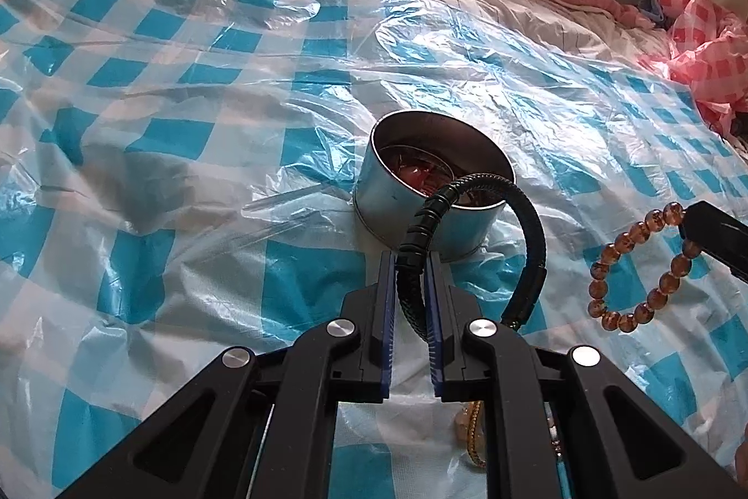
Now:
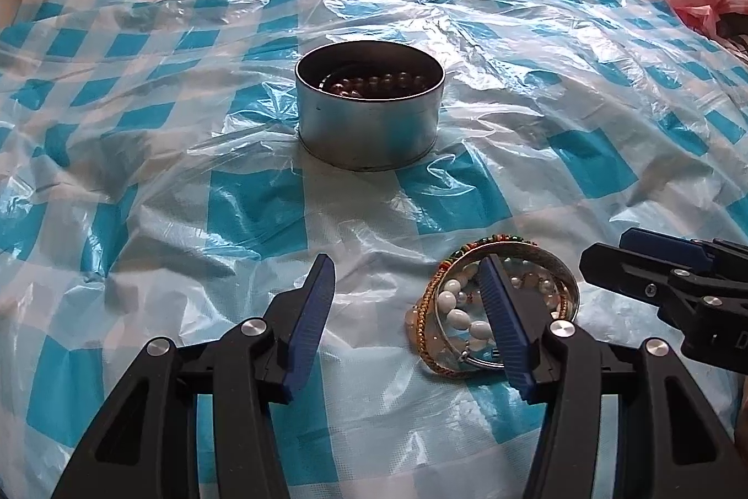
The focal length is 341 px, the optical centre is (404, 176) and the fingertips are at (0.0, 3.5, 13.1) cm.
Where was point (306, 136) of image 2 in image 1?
[367, 210]
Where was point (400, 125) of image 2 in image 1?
[465, 220]
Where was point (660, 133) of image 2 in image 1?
[674, 256]
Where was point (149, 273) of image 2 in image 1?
[194, 344]
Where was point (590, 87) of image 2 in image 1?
[624, 201]
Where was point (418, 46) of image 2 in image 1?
[475, 121]
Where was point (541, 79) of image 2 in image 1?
[583, 184]
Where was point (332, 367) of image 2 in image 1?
[398, 462]
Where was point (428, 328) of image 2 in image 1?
[477, 430]
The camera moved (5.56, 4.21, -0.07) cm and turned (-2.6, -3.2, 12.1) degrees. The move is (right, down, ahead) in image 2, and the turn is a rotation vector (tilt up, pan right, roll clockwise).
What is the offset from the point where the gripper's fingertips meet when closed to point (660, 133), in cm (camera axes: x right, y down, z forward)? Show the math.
Match in image 1: (674, 256)
Lens distortion: too large to triangulate
Depth by eye ≈ 21.4 cm
Right of the camera ≈ 20.5 cm
Down from the camera ≈ -3.5 cm
Offset = (right, down, depth) − fingertips = (20.5, -3.5, 21.4) − (0.0, 3.5, 13.1) = (20.5, -7.0, 8.3) cm
If I closed now, would that point be between the fingertips? no
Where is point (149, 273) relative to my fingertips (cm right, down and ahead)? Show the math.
Match in image 1: (194, 344)
Lens distortion: too large to triangulate
Depth by eye ≈ 12.9 cm
Right of the camera ≈ -12.6 cm
Down from the camera ≈ 4.8 cm
Offset = (right, down, depth) − fingertips = (-12.6, 4.8, 12.9) − (0.0, 3.5, 13.1) = (-12.6, 1.3, -0.2) cm
If I closed now, would that point be between the fingertips? no
